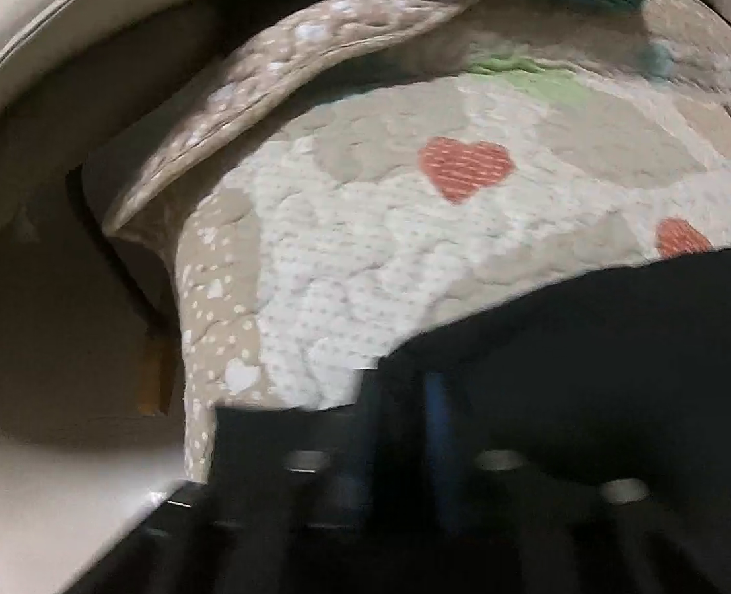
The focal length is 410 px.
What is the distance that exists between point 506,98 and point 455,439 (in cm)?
20.3

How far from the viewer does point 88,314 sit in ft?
1.669

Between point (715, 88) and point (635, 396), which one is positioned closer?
point (635, 396)

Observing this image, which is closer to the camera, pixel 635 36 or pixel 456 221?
pixel 456 221

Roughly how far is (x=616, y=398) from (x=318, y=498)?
94 mm

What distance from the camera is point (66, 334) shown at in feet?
1.610

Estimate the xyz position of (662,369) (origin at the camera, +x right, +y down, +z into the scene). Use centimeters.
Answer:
(10.0, 2.6, 11.0)

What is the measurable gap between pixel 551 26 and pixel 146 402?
0.511m

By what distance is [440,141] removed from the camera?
0.180m

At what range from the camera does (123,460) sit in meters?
0.415

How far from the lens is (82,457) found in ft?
1.340

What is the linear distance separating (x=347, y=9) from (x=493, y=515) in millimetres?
239

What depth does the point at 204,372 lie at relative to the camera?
5.85 inches

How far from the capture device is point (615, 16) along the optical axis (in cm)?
23.5

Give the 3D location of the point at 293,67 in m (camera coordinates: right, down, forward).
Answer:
(-0.039, -0.116, 0.182)

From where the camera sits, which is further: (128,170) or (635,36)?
(635,36)

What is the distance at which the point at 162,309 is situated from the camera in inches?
16.76
